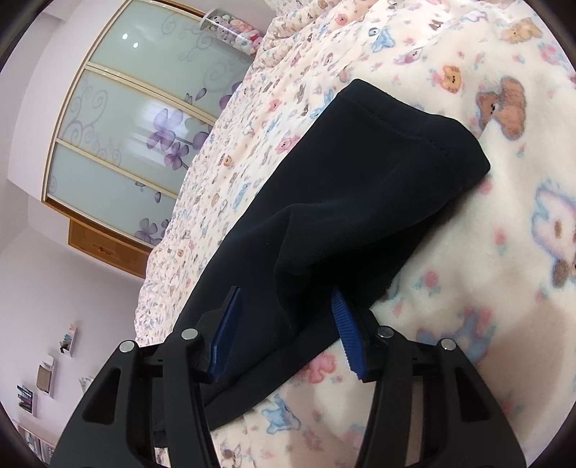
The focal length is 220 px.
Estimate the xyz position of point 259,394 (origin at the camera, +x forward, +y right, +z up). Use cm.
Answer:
(11.9, -1.9, -10.6)

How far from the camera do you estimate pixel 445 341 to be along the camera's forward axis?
5.6 centimetres

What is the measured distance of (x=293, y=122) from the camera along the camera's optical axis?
262mm

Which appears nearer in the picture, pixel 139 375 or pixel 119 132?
pixel 139 375

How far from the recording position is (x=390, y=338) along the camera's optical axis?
65 mm

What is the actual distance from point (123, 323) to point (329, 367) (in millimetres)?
3256

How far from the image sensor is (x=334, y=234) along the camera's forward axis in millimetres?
92

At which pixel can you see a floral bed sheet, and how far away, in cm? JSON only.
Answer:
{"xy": [223, 173], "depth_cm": 44.1}

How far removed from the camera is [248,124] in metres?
0.431

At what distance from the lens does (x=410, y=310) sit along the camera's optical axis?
0.077 m

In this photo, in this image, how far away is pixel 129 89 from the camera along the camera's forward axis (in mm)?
1360

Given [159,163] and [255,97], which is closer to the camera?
[255,97]

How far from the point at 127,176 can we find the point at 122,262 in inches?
65.54

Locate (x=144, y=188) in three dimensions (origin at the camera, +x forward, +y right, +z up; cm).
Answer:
(194.0, -150.0, 47.7)

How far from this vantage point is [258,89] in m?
0.638

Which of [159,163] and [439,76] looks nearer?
[439,76]

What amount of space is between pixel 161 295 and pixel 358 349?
0.791 m

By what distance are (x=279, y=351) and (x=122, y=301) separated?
344.0 centimetres
